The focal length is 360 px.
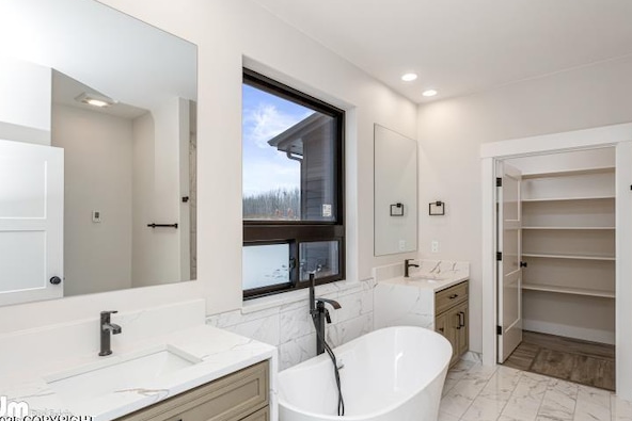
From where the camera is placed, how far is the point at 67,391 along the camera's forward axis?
129cm

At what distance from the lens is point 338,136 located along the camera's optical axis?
3.06 m

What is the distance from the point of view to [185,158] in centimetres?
184

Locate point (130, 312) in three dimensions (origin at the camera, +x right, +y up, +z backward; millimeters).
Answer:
(-821, -455, -1591)

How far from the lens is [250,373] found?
1395 mm

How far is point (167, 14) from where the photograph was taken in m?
1.77

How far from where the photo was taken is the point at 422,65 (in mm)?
3021

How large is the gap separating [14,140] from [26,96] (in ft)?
0.58

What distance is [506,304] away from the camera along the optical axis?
3.61 metres

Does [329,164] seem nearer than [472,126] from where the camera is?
Yes

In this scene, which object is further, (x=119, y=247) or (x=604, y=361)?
(x=604, y=361)

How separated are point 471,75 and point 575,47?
30.1 inches

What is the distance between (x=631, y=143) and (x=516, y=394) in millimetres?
2201

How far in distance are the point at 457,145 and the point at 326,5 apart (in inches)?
83.2

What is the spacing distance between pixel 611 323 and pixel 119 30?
209 inches

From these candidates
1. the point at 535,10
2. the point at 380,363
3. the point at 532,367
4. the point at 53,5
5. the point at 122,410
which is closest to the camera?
the point at 122,410

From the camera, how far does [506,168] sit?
142 inches

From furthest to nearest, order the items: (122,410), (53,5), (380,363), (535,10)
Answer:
(380,363) > (535,10) > (53,5) > (122,410)

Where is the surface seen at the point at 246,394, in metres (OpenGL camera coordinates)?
(-0.27, -0.72, -1.38)

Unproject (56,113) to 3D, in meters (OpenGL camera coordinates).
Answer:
(-1.04, 0.39, -1.44)

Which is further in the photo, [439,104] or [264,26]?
[439,104]

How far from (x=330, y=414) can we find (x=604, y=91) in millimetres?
3315

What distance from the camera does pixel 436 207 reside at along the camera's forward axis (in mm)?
3772
